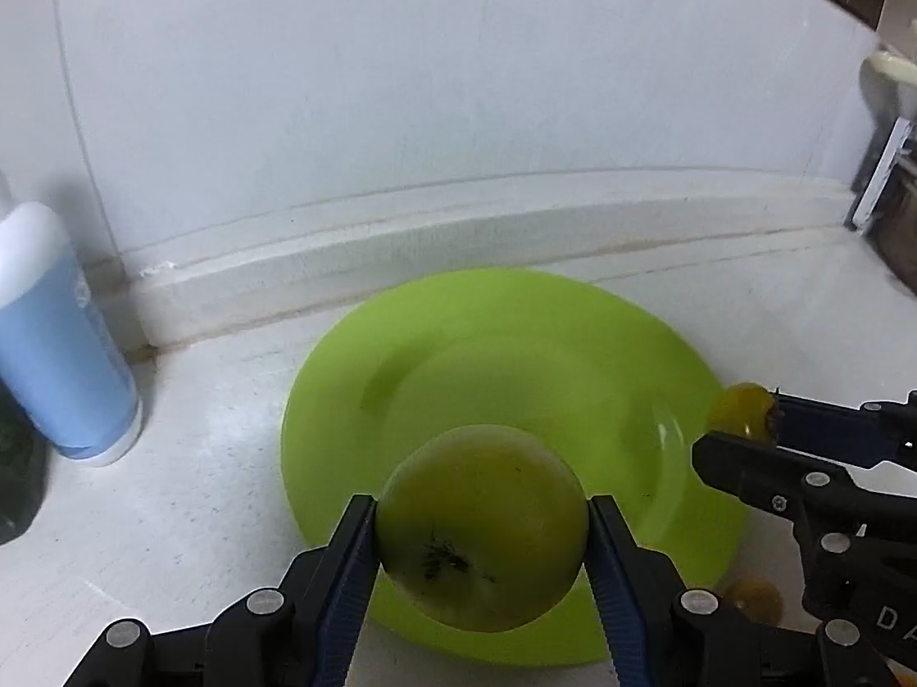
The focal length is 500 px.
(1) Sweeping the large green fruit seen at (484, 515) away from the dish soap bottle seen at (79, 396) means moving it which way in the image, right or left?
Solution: Right
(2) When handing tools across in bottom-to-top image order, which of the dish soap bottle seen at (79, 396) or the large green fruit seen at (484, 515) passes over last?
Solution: The dish soap bottle
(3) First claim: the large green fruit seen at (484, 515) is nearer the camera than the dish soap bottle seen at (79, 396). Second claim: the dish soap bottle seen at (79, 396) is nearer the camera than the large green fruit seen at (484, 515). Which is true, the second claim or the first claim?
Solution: The first claim
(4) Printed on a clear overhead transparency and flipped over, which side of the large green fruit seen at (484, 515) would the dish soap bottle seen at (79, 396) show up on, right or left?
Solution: Right
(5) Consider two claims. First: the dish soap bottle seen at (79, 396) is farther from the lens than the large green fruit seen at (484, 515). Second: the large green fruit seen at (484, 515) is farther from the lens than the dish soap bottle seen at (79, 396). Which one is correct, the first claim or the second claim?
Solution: The first claim
